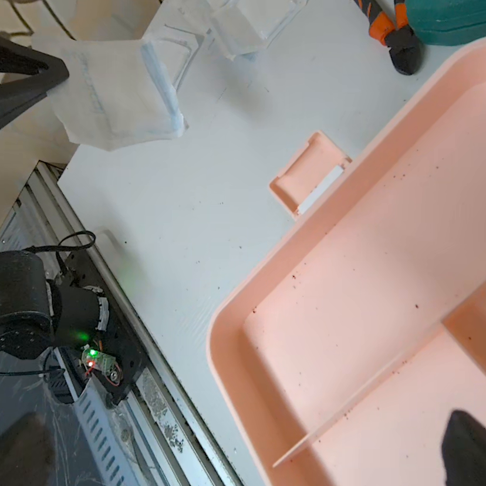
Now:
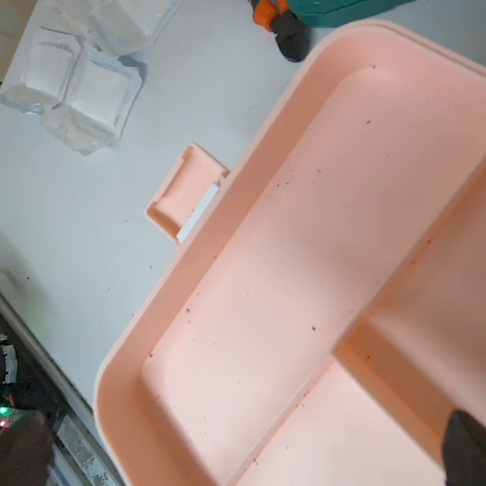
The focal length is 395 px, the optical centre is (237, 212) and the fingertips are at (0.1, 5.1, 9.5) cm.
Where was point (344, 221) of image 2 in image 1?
[458, 214]
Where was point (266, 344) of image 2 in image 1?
[367, 315]
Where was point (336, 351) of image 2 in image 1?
[442, 326]
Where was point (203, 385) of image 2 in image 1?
[301, 343]
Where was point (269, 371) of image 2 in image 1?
[367, 339]
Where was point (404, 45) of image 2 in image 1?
out of view
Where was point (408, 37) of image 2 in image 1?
out of view
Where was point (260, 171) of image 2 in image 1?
[381, 160]
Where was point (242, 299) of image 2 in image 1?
[348, 272]
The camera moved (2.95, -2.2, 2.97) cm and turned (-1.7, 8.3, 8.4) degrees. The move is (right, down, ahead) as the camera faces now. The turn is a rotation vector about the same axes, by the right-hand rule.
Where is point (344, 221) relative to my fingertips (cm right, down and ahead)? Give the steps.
Match in image 1: (458, 214)
Lens distortion: small
Corrected for the turn = (458, 214) rotated by (1.7, -8.3, -8.4) degrees = (386, 176)
Parallax in y = 176 - 221 = -45 px
Pixels from centre = 176 - 212 = -36 px
Depth = (focal length * move down - pixels from centre * move ahead) / parallax = (395 * (-2.2) - (-36) * 2.97) / (-45) = (-869 - (-106.92)) / (-45) = -762.08 / (-45) = 16.9 cm
Right of the camera = (x - centre x) * depth / focal length = (344 - 237) * 16.9 / 395 = 4.6 cm
Down from the camera = (y - centre y) * depth / focal length = (221 - 212) * 16.9 / 395 = 0.4 cm
From the fingertips = (right, down, depth) - fingertips = (4.6, 0.4, 16.9) - (0.1, 5.1, 9.5) = (4.5, -4.7, 7.4) cm
Between the fingers? no
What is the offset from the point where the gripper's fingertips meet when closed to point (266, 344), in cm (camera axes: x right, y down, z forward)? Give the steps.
Match in image 1: (367, 315)
Lens distortion: small
Corrected for the turn = (367, 315) rotated by (1.7, -8.3, -8.4) degrees = (318, 284)
Parallax in y = 284 - 344 = -60 px
Pixels from centre = 284 - 212 = 72 px
Depth = (focal length * move down - pixels from centre * move ahead) / parallax = (395 * (-2.2) - 72 * 2.97) / (-60) = (-869 - 213.84) / (-60) = -1082.84 / (-60) = 18.0 cm
Right of the camera ≈ 1.3 cm
Down from the camera ≈ 5.6 cm
From the fingertips = (right, down, depth) - fingertips = (1.3, 5.6, 18.0) - (0.1, 5.1, 9.5) = (1.2, 0.5, 8.5) cm
Between the fingers? no
